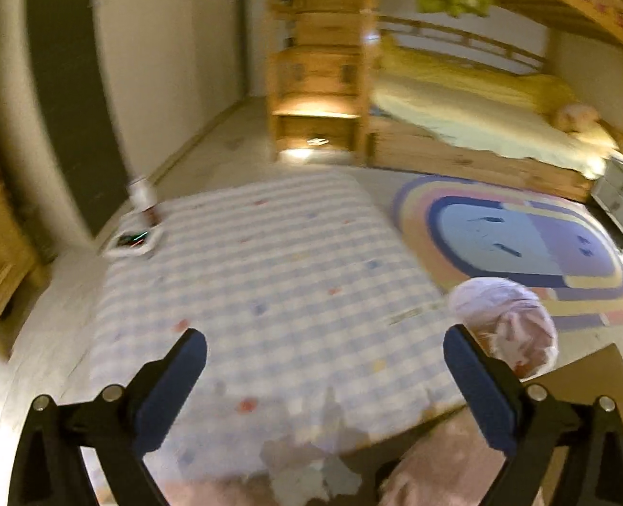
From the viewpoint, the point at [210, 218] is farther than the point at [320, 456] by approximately 25.0cm.
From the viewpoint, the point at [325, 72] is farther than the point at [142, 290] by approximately 106.7cm.
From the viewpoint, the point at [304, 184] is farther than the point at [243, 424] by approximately 29.6cm.
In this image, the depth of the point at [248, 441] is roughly 22.8cm.
